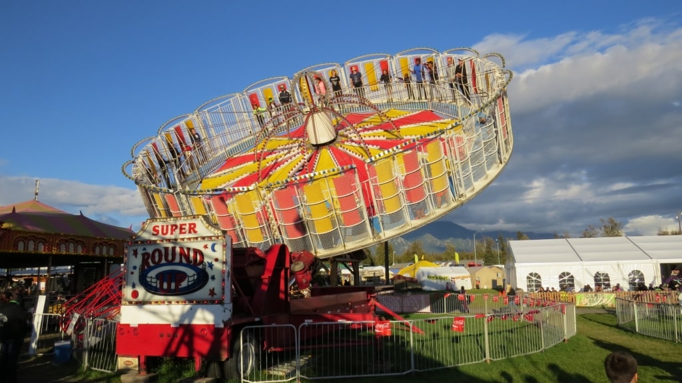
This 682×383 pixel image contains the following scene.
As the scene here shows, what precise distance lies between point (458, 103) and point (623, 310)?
41.2 ft

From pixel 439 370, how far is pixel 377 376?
124cm

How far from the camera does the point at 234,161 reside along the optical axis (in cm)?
2767

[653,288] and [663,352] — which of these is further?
[653,288]

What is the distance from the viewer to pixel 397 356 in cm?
1035

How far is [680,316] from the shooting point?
14898 mm

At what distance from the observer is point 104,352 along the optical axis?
1180 centimetres

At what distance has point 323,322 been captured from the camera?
33.9 feet

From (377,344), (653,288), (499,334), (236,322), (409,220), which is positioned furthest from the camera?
(653,288)

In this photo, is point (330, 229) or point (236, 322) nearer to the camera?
point (236, 322)

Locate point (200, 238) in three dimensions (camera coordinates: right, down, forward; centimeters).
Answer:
(-241, 80, 846)

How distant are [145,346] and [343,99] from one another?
21.3m

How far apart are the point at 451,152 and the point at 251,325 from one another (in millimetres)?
11829

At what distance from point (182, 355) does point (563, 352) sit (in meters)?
7.82

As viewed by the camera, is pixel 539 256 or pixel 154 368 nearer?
pixel 154 368

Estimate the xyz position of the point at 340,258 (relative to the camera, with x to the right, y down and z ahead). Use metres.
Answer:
(-0.04, 2.89, 21.31)

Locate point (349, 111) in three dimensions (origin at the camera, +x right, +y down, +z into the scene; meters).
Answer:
(0.49, -4.66, 28.64)

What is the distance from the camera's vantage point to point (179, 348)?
8172 millimetres

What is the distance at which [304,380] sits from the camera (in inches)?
332

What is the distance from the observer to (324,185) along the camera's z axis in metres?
17.9

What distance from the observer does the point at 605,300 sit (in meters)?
24.7

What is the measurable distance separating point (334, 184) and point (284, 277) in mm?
7955

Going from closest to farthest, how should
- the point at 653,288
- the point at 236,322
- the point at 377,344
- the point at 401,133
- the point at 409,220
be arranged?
the point at 236,322
the point at 377,344
the point at 409,220
the point at 401,133
the point at 653,288
